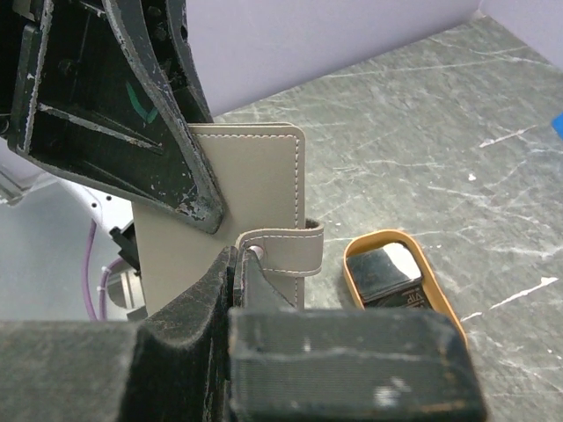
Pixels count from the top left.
I want to know how far the spot at pixel 175,277 is from the camera. I need it in millimetres. -> 171 mm
Could you estimate how far the spot at pixel 310,362 is from the camera, in millimetres? -> 31 mm
How far from the camera would you say the spot at pixel 296,233 is, in millimetres? -> 151 mm
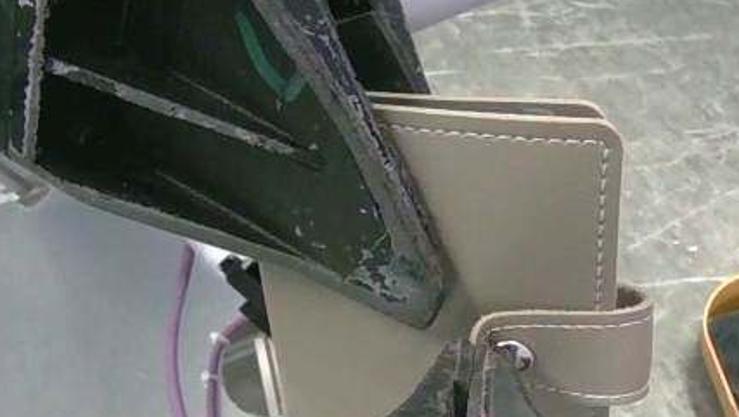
I want to know how far the spot at pixel 471,26 is from the camera. I need it in millimetres. -> 704 mm
Could you estimate how far the spot at pixel 130,153 is from the camera, in millimetres? -> 159 mm
How far from the camera would you say the spot at pixel 712,416 is, in millimetres? -> 460 mm
